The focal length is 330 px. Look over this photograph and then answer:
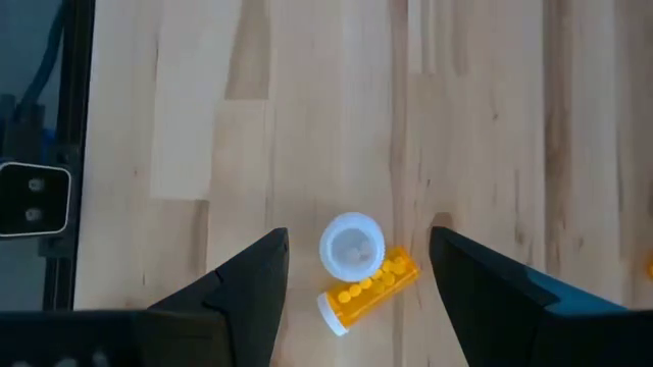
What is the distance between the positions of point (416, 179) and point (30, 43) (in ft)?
0.94

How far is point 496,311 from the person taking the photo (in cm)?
7.1

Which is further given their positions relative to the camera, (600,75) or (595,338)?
(600,75)

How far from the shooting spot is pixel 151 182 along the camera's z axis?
0.22 meters

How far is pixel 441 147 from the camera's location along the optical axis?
0.21 metres

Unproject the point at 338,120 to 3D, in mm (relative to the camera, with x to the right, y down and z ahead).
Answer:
(4, -42, 216)

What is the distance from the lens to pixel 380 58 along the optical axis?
0.22m

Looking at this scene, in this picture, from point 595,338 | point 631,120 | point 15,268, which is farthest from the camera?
point 15,268

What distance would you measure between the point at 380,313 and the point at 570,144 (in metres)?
0.16

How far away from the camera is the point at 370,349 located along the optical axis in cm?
20.8

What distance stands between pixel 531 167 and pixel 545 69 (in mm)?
64

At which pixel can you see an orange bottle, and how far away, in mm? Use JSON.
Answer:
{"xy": [369, 287], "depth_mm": 200}

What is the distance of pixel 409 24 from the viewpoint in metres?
0.22

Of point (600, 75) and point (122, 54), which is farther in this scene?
point (122, 54)

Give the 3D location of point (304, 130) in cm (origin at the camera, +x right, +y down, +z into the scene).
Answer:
(-1.8, -3.5, 21.7)

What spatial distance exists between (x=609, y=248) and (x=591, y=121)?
0.260ft

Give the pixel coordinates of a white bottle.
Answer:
[351, 246]

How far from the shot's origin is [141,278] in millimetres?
220

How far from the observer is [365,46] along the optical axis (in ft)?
0.71
